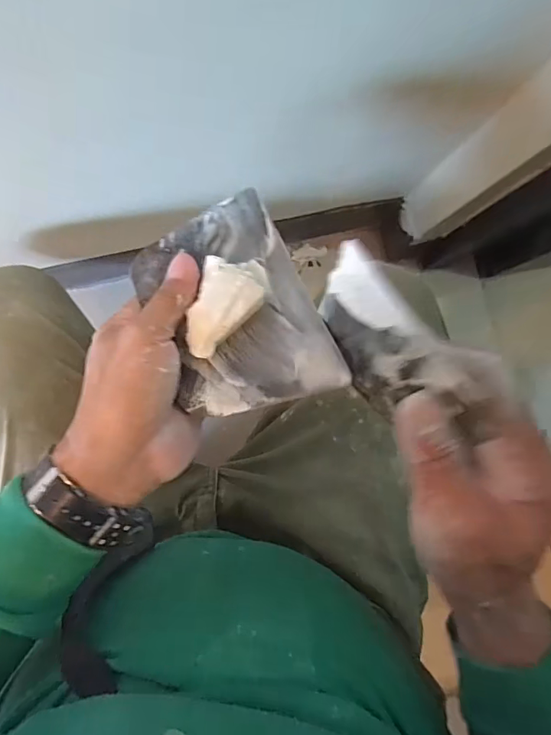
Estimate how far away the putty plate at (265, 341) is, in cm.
27.4
